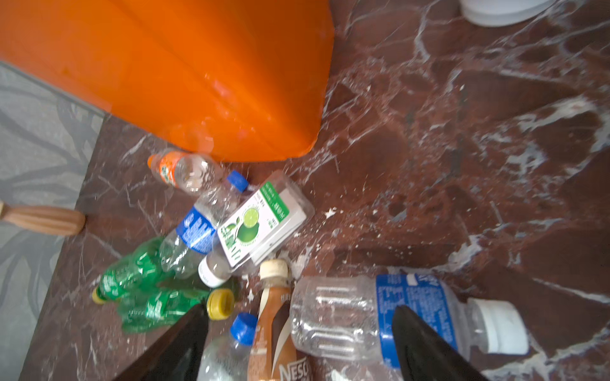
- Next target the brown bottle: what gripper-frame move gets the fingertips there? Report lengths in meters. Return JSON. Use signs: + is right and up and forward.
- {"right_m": -0.015, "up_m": -0.125, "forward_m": 0.045}
